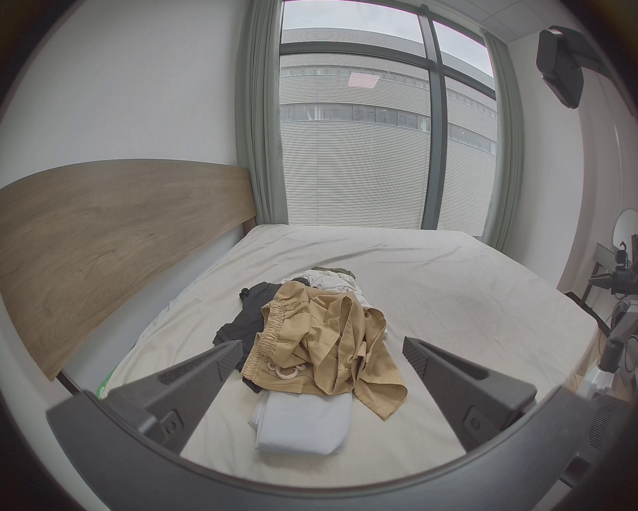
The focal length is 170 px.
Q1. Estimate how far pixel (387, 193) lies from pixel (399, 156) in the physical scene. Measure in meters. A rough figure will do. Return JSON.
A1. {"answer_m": 0.36}

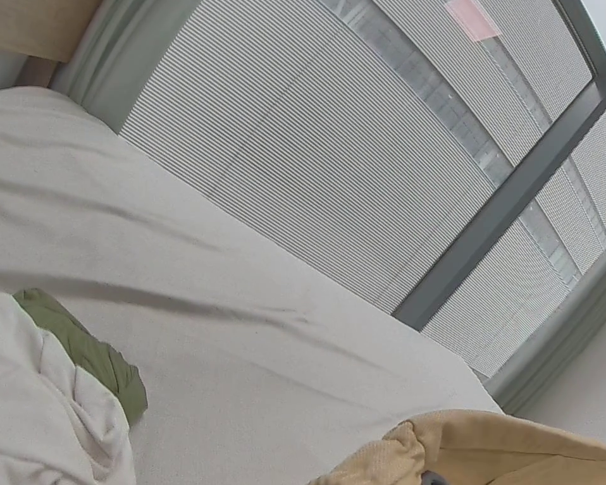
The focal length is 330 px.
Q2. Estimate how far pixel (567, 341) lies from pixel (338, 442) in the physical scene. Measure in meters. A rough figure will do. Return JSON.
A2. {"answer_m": 1.78}

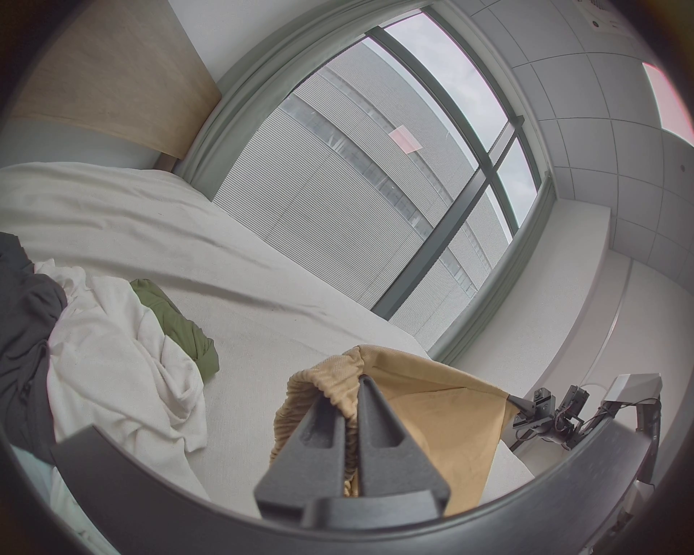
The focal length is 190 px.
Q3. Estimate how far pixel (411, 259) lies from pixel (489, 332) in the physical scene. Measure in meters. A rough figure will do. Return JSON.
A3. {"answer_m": 1.21}

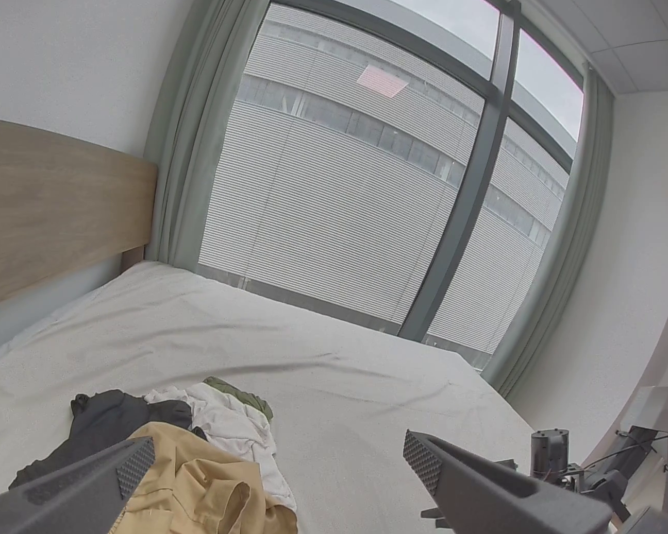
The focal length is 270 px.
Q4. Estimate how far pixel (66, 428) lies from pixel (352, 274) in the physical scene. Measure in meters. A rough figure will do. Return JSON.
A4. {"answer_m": 1.43}

